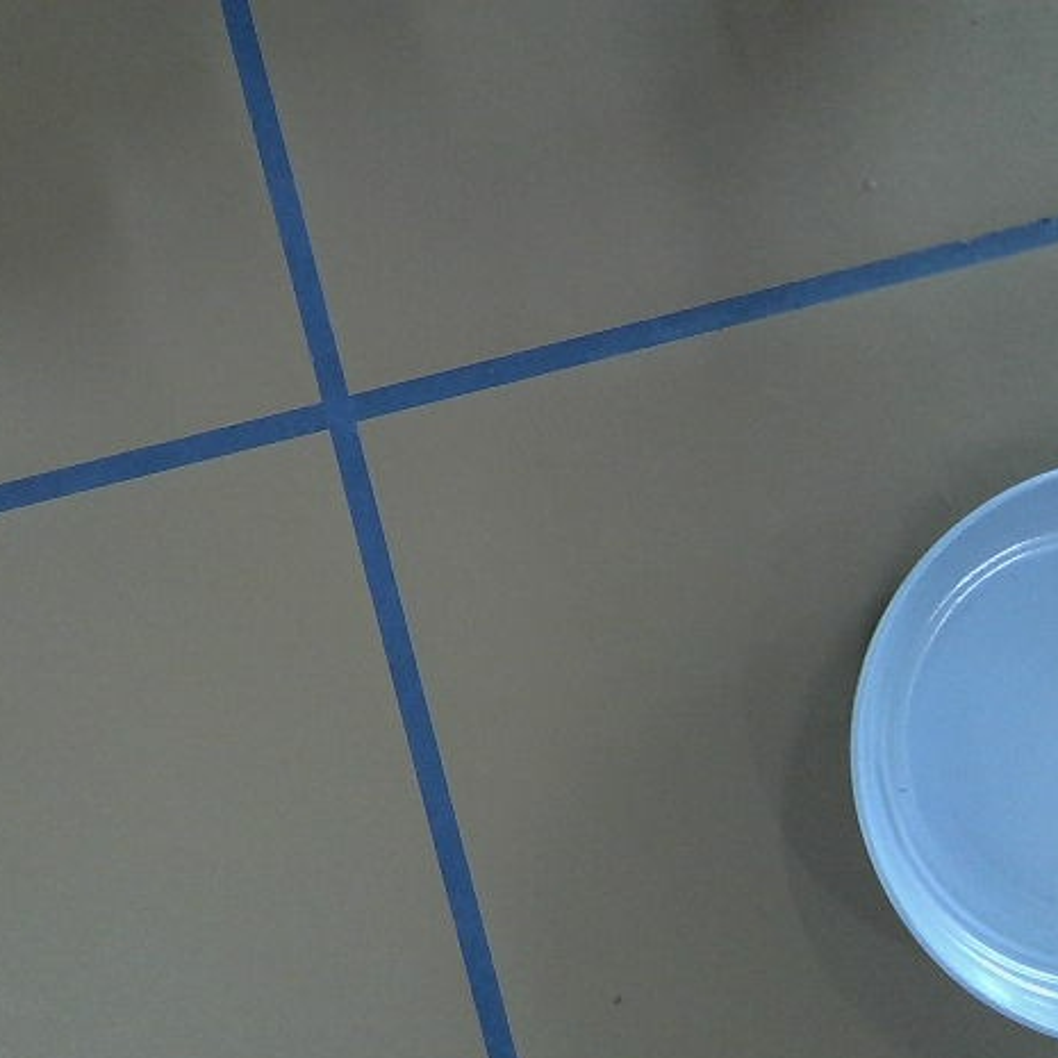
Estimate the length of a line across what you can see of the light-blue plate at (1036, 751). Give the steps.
True span ≈ 17.8 cm
Edge pixels: (998, 494), (998, 1011)
Span in the image = 1011 - 494 = 517 px
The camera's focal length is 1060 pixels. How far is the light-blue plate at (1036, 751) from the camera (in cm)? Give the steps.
Depth = focal length × true span / span in the image = 1060 × 17.8 / 517 = 36.5 cm
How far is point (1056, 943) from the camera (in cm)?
37.3
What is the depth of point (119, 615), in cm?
38.0
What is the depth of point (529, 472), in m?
0.378
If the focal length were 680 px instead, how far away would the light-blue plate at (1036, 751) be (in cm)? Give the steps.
Depth = focal length × true span / span in the image = 680 × 17.8 / 517 = 23.4 cm
